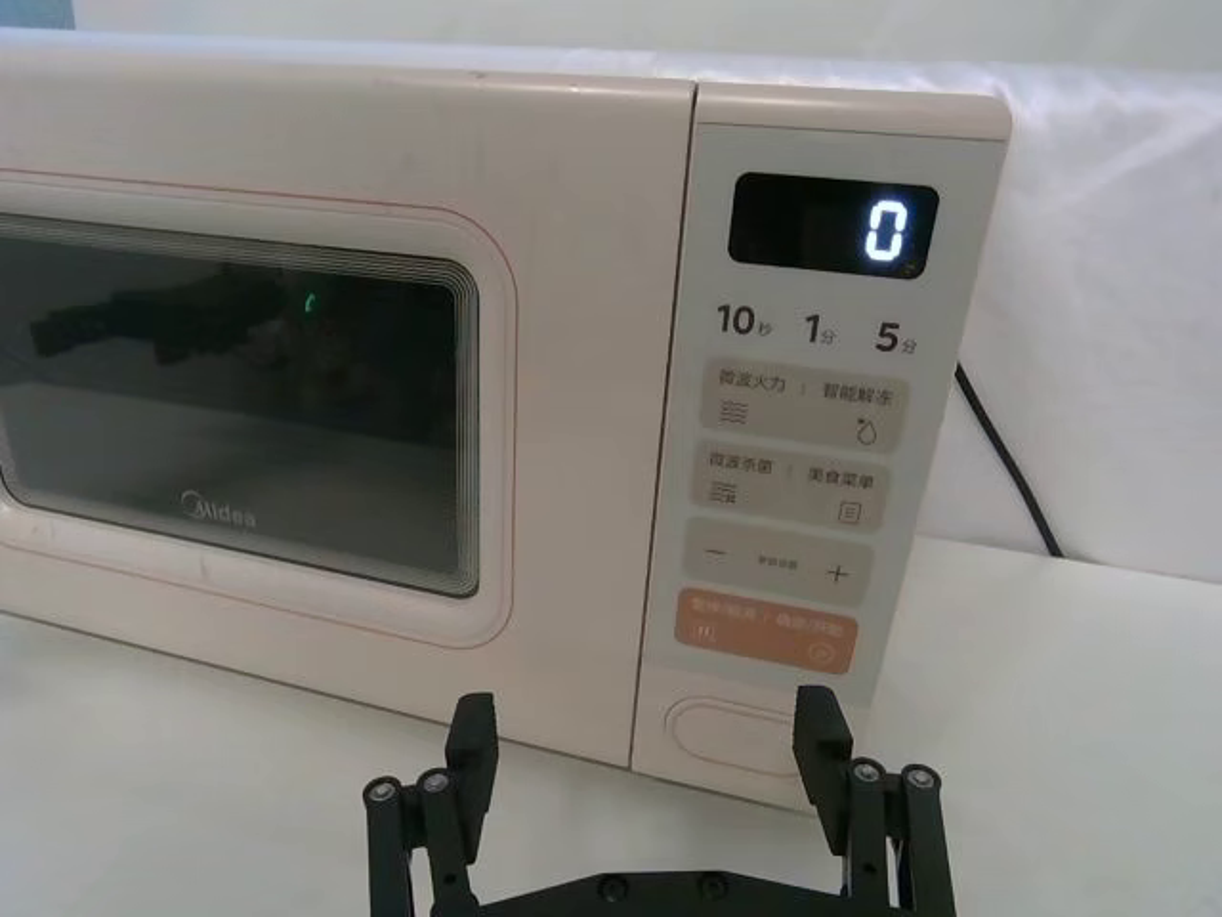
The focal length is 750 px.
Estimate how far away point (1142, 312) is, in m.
0.445
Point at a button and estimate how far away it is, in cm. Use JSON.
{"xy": [736, 730], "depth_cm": 26.9}
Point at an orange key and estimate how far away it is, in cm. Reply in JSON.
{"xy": [764, 627], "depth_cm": 25.2}
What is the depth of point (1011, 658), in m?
0.404
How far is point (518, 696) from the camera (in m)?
0.290
